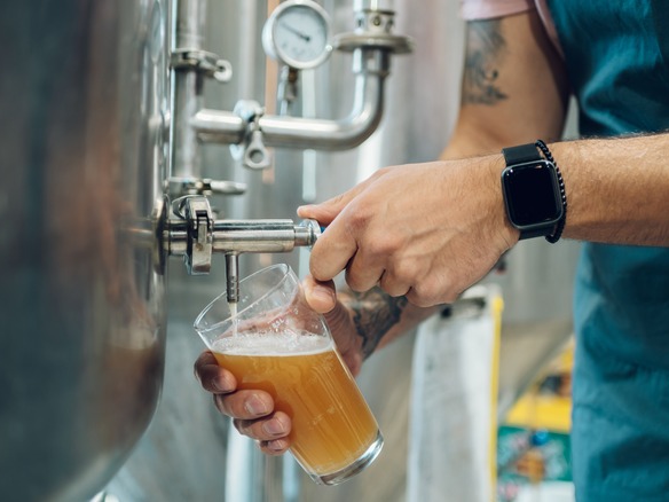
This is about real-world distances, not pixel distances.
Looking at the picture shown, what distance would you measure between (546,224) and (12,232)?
15.5 inches

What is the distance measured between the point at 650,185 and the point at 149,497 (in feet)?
2.69

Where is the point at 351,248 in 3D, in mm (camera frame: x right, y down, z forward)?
(12, -2, 650)

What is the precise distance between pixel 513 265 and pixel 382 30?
568mm

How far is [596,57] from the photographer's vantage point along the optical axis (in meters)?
0.90

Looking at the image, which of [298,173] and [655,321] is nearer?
[655,321]

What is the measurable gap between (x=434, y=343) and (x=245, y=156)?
18.2 inches

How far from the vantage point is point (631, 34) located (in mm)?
843

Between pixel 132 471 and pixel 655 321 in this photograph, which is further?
pixel 132 471

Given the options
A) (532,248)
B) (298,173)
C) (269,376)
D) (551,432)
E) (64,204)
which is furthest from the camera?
(551,432)

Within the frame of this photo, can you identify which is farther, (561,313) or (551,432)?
(551,432)

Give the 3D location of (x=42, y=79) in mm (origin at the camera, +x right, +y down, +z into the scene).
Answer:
(-154, -90, 459)

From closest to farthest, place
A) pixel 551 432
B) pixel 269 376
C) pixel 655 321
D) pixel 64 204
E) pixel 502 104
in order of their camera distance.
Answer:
pixel 64 204 < pixel 269 376 < pixel 655 321 < pixel 502 104 < pixel 551 432

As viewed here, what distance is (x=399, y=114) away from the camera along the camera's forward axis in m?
1.30

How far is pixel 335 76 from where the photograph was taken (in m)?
1.26

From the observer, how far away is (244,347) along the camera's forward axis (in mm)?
661

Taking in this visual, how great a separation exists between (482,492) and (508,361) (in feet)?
1.12

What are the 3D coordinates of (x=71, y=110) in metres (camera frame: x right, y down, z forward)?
(-0.14, -0.08, 0.47)

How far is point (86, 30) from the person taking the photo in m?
0.48

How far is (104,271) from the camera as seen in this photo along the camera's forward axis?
510 mm

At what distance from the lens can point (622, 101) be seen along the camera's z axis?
0.86 metres

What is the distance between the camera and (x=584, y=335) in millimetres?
957

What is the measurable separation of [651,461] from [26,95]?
69 cm
